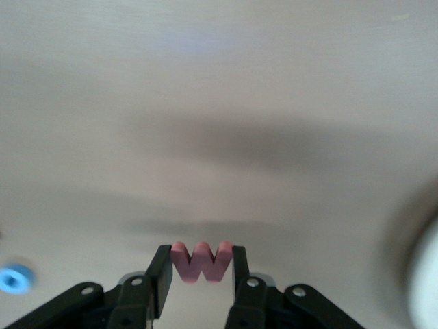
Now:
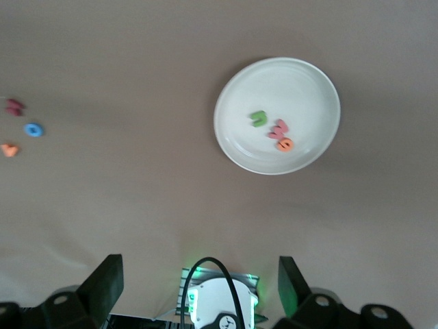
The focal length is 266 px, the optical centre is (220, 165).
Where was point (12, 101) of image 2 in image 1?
out of view
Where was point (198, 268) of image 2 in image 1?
out of view
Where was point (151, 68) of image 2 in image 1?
[288, 160]
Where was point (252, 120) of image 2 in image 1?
out of view
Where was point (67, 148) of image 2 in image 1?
hidden
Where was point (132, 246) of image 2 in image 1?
out of view
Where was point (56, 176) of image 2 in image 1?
out of view
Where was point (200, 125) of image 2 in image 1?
[356, 264]
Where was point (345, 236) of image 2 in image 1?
out of view
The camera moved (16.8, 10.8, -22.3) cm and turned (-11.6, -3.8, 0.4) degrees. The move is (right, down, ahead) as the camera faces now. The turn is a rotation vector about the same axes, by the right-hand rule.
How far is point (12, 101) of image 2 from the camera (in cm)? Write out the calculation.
Same point in image 1: out of view, so can't triangulate
Depth by eye ~ 43.4 cm
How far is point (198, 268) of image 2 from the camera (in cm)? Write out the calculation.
Same point in image 1: out of view, so can't triangulate
Depth by eye ~ 65.4 cm
